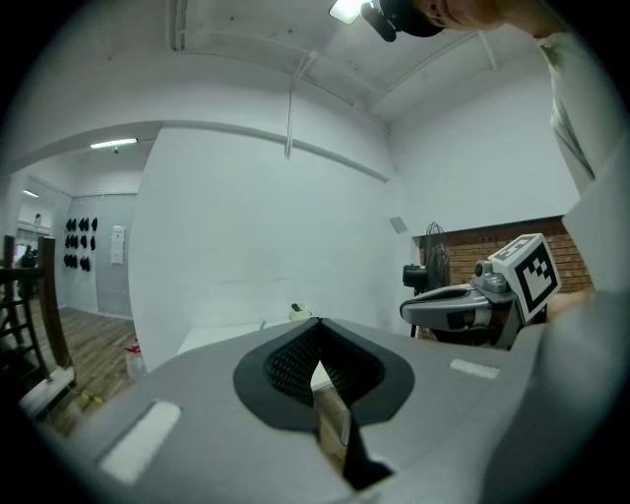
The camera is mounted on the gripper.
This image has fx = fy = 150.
Of pixel (270,138) and pixel (429,234), the lower depth value goes to pixel (429,234).
Of pixel (320,212) and pixel (371,288), the lower depth value goes to pixel (320,212).
Of pixel (299,176) and pixel (421,166), the lower depth value goes to pixel (299,176).
The distance from the camera to pixel (291,195) is 103 cm.
The segment joining pixel (421,166) and pixel (299,176) has a length of 140 cm.
The actual distance between pixel (270,138) and pixel (371,288) is close to 157 cm.
The straight-line distance between pixel (429,234) and pixel (320,212) is 79 cm.
